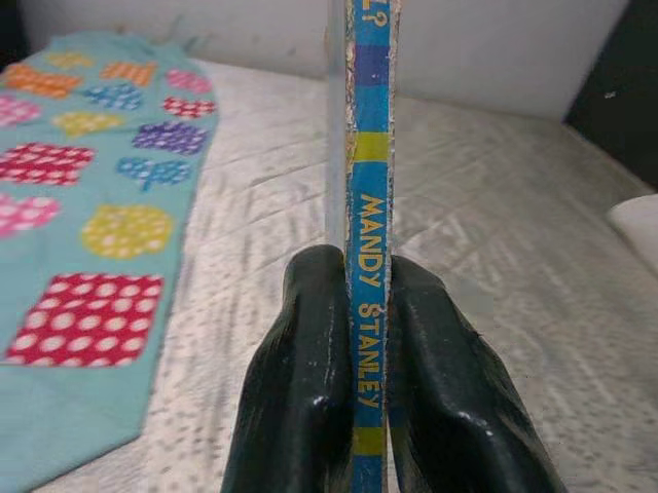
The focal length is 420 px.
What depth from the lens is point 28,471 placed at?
1.166 ft

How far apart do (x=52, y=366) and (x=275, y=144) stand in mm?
637

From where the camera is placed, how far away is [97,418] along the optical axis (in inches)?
15.76

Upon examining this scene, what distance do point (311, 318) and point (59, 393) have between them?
1.488 feet

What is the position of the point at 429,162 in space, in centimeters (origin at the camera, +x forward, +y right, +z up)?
(103.3, 23.4, 21.2)

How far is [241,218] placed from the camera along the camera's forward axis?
701 millimetres

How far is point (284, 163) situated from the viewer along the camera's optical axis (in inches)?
34.62

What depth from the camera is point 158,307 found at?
20.52 inches

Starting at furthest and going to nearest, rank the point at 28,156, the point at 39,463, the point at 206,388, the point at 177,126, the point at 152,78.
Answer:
1. the point at 152,78
2. the point at 177,126
3. the point at 28,156
4. the point at 206,388
5. the point at 39,463

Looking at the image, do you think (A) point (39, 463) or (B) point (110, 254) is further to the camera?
(B) point (110, 254)

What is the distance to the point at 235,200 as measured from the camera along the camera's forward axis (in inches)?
29.08

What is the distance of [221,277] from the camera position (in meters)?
0.584

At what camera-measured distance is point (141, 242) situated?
1.989 ft

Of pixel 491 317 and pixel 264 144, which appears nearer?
pixel 491 317

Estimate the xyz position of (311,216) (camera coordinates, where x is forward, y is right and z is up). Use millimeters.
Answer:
(745, -41, 58)

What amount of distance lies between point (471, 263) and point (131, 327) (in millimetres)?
537

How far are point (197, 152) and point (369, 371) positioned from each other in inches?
33.36

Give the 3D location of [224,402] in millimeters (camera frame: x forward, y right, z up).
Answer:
(441, -115, -161)

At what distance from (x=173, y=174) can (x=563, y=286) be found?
727 mm

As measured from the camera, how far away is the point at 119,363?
1.487 ft

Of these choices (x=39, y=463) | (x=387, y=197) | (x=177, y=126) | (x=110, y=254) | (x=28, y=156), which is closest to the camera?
(x=387, y=197)

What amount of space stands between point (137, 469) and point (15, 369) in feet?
0.573

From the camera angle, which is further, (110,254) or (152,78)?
(152,78)
